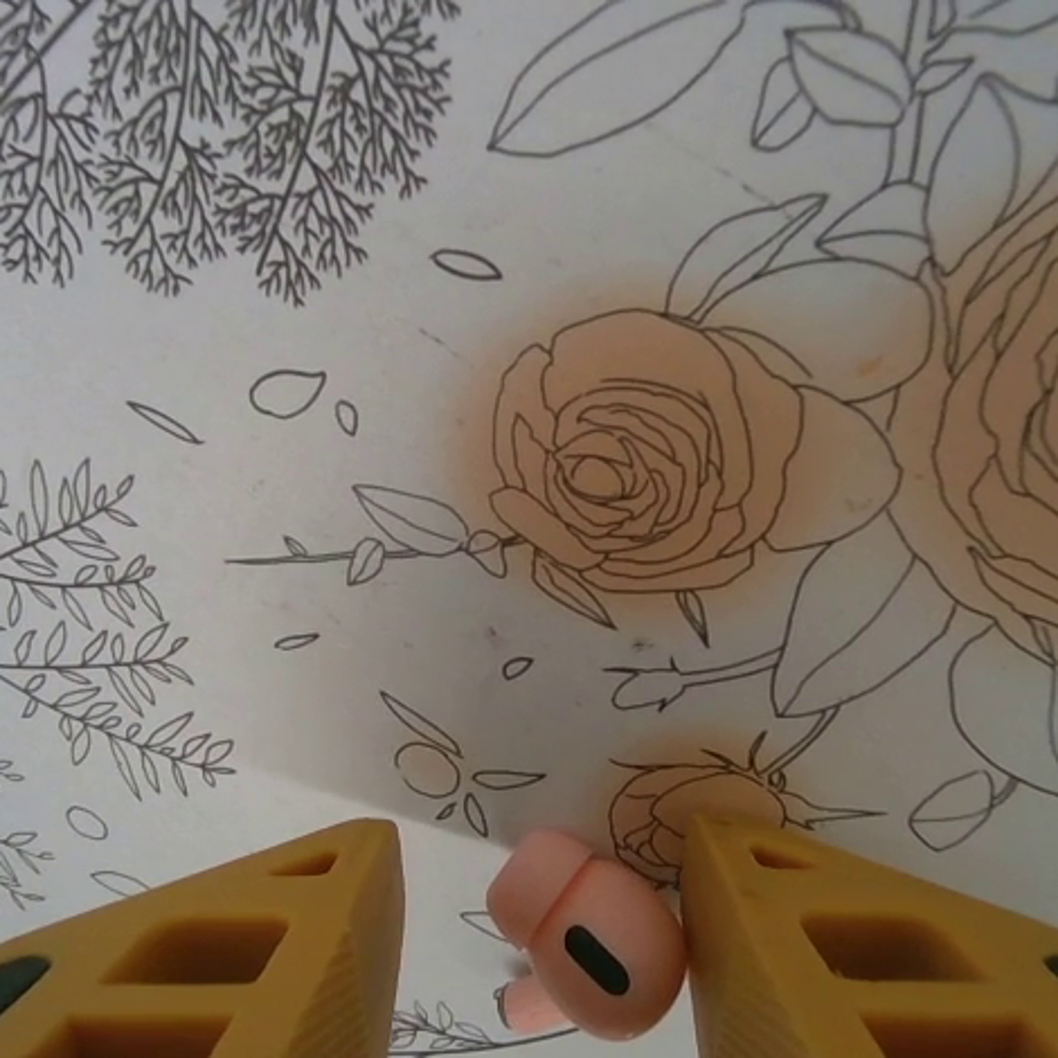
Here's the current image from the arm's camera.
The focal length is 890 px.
**Could you estimate how far the tiny salmon-pink plastic earbud seen at 597,933 is from the camera, in cm?**
~9.0 cm.

**Any idea how wide the tiny salmon-pink plastic earbud seen at 597,933 is, in cm?**
~1.9 cm.

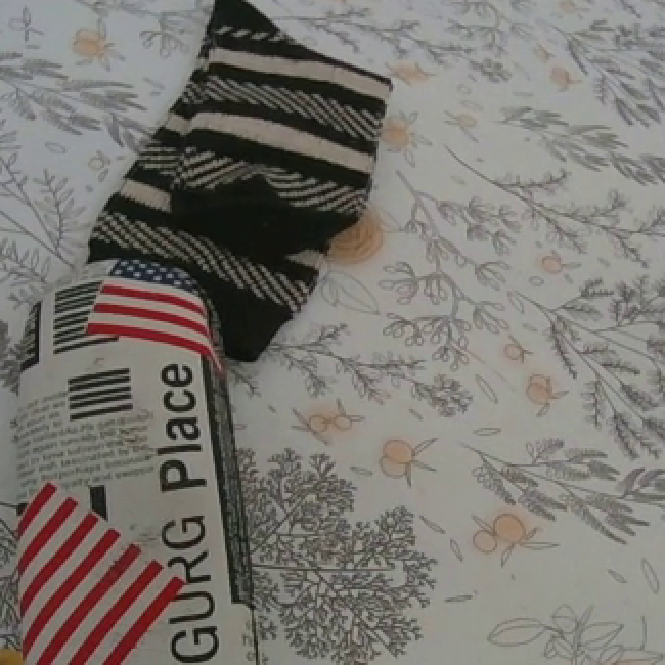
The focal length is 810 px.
**Could you estimate how far the striped sock seen at 277,160 is from the camera, in cm?**
~33.2 cm.

**Any idea how wide the striped sock seen at 277,160 is, in cm?**
~7.6 cm.

